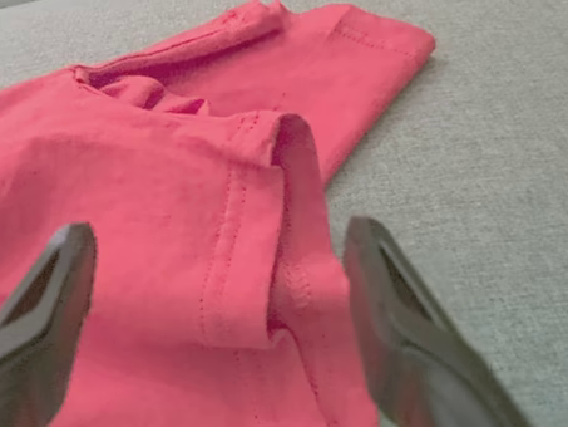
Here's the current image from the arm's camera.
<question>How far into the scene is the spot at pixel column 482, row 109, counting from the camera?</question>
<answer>0.249 meters</answer>
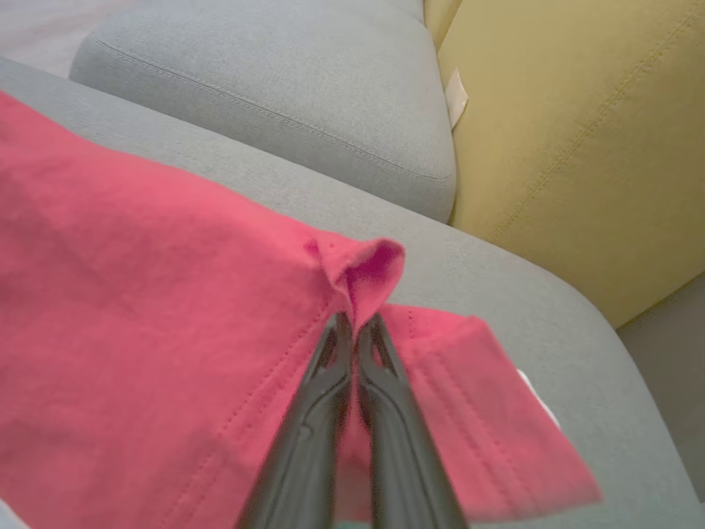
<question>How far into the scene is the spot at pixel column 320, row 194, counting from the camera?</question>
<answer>0.317 meters</answer>
